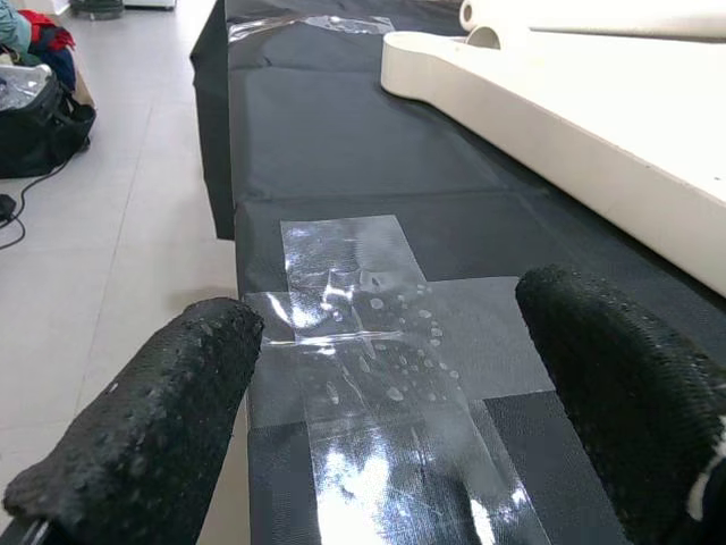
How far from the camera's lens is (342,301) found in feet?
0.652

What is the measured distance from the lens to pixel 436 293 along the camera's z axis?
0.674 feet

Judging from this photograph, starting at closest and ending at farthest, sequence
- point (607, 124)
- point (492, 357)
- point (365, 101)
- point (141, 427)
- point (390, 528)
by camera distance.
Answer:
point (141, 427), point (390, 528), point (492, 357), point (607, 124), point (365, 101)

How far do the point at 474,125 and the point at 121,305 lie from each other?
3.206 ft

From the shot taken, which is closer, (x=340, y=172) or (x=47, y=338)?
(x=340, y=172)

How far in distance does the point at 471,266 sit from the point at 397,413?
89mm

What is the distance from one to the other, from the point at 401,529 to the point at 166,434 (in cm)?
9.4

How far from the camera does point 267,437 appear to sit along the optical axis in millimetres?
149

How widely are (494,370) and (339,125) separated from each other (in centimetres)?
21.5

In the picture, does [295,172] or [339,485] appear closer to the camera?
[339,485]

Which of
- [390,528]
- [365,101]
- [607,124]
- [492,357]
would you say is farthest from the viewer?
[365,101]

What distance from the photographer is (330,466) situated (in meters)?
0.145

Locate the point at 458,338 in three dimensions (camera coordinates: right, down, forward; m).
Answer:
(0.036, 0.027, 0.187)

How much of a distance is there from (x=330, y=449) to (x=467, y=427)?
0.156 ft

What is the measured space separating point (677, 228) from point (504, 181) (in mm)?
97

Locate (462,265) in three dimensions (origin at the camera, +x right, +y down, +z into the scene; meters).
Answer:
(0.044, -0.003, 0.221)

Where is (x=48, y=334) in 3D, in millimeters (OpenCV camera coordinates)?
(-677, 130, 961)

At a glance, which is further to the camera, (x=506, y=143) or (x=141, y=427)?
(x=506, y=143)

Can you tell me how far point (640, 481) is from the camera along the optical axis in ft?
0.217

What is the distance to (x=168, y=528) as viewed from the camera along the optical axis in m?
0.064

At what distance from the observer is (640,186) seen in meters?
0.230

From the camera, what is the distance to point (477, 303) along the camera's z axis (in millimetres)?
203

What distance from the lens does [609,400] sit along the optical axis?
2.88 inches
